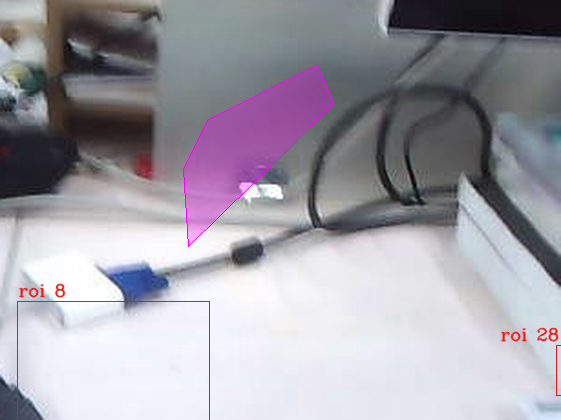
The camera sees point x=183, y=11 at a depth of 600 millimeters.
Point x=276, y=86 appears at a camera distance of 636 millimeters.
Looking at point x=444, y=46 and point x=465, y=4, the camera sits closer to point x=465, y=4.
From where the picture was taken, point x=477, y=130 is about 651 millimeters away.
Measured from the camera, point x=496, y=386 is 477 millimeters away.
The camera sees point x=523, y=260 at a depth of 535 millimeters.
